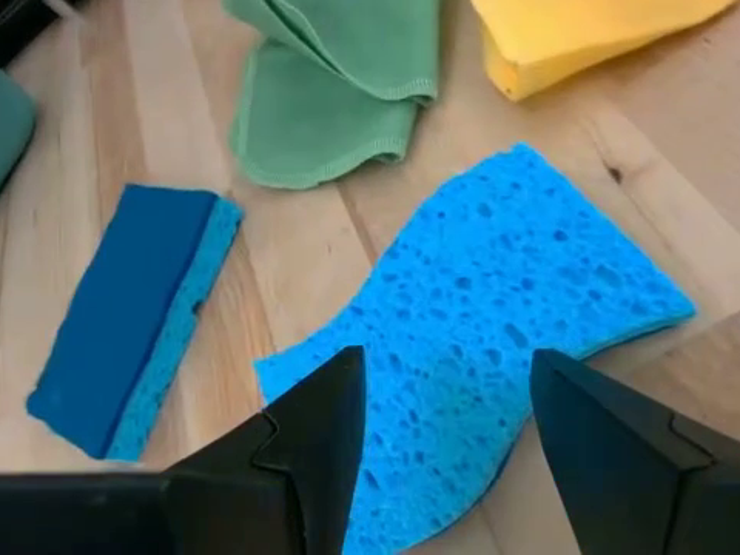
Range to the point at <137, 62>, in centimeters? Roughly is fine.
~32 cm
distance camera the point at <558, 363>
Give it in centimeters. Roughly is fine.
~9 cm
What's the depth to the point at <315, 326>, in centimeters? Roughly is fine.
~17 cm
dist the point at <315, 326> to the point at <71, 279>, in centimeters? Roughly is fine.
~16 cm
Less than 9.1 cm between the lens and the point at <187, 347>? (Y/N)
N
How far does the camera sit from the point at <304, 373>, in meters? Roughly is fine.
~0.14 m
